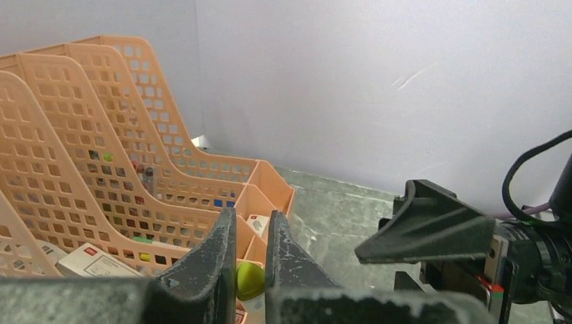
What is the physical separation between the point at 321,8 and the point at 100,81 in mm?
407

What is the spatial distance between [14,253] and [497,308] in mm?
402

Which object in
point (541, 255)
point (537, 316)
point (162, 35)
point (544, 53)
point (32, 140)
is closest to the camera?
point (541, 255)

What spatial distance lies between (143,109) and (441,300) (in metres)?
0.52

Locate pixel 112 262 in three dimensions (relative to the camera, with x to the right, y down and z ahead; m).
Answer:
(-0.202, 0.117, 0.405)

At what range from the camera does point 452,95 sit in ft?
2.10

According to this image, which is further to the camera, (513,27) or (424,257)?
(513,27)

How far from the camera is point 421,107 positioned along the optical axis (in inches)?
26.37

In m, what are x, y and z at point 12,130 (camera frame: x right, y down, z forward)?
(-0.287, -0.034, 0.365)

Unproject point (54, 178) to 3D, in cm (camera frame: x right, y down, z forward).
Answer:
(-25.2, 1.8, 37.9)

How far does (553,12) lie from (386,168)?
358mm

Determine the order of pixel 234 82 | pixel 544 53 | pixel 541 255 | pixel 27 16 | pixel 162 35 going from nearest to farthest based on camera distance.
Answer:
pixel 541 255, pixel 27 16, pixel 544 53, pixel 162 35, pixel 234 82

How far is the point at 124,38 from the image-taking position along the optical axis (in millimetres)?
544

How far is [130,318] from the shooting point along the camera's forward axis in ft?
0.10

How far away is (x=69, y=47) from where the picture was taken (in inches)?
19.02

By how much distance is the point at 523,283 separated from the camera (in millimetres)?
231

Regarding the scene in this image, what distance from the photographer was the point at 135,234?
0.51 meters

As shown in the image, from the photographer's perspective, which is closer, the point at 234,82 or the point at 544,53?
the point at 544,53

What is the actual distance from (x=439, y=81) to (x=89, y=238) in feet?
1.96

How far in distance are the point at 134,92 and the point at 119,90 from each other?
0.104 feet

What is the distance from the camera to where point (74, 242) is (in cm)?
41.9

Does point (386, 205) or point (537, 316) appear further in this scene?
point (386, 205)

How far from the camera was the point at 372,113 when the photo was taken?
71.2 cm
